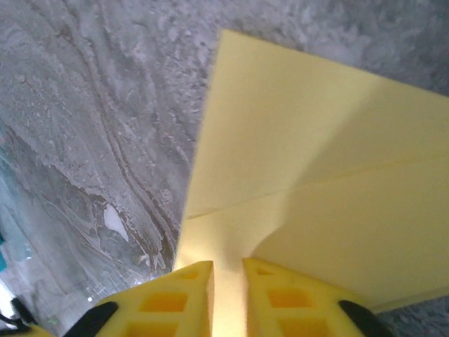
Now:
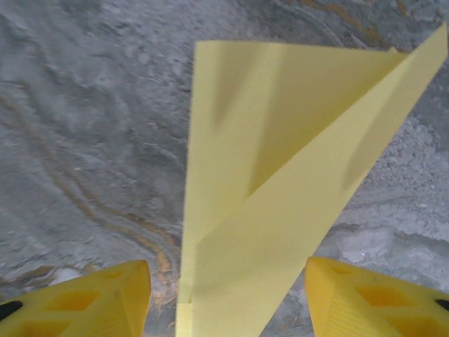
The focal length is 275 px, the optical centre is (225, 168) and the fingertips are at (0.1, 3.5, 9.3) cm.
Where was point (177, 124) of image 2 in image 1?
[193, 124]
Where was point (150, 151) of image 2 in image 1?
[168, 143]
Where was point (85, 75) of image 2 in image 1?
[127, 43]
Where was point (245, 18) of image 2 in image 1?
out of view
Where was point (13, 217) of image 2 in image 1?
[88, 152]
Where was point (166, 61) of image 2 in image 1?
[193, 42]
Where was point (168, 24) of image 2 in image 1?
out of view
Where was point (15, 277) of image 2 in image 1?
[89, 193]
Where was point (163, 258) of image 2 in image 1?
[167, 244]
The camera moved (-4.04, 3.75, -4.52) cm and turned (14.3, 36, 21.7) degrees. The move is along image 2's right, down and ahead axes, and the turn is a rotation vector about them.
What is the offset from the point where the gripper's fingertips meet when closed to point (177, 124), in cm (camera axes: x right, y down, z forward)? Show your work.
In image 1: (193, 124)
Lens distortion: small
Without the rotation = (193, 124) rotated by (-14.3, -36, -21.7) degrees = (-30, 253)
Parallax in x = -30 − 177 = -207 px
Pixels from centre = -30 − 225 = -255 px
Depth = (focal length × move right − pixels from centre × move ahead) ÷ parallax = (275 × (-4.04) − (-255) × (-4.52)) ÷ (-207) = (-1111 − 1152.6) ÷ (-207) = -2263.6 ÷ (-207) = 10.9 cm
Right of the camera = (x − centre x) × depth ÷ focal length = (177 − 225) × 10.9 ÷ 275 = -1.9 cm
Down from the camera = (y − centre y) × depth ÷ focal length = (124 − 168) × 10.9 ÷ 275 = -1.7 cm
Offset = (right, down, depth) − fingertips = (-1.9, -1.7, 10.9) − (0.1, 3.5, 9.3) = (-2.0, -5.2, 1.6) cm
Would closing now pinch that exact spot? no
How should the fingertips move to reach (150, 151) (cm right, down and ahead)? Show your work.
In image 1: (168, 143)
Lens distortion: small
Without the rotation = (168, 143) rotated by (-14.3, -36, -21.7) degrees = (-70, 297)
Parallax in x = -70 − 150 = -220 px
Pixels from centre = -70 − 225 = -295 px
Depth = (focal length × move right − pixels from centre × move ahead) ÷ parallax = (275 × (-4.04) − (-295) × (-4.52)) ÷ (-220) = (-1111 − 1333.4) ÷ (-220) = -2444.4 ÷ (-220) = 11.1 cm
Right of the camera = (x − centre x) × depth ÷ focal length = (150 − 225) × 11.1 ÷ 275 = -3.0 cm
Down from the camera = (y − centre y) × depth ÷ focal length = (151 − 168) × 11.1 ÷ 275 = -0.7 cm
Offset = (right, down, depth) − fingertips = (-3.0, -0.7, 11.1) − (0.1, 3.5, 9.3) = (-3.1, -4.2, 1.8) cm
Would closing now pinch that exact spot? no
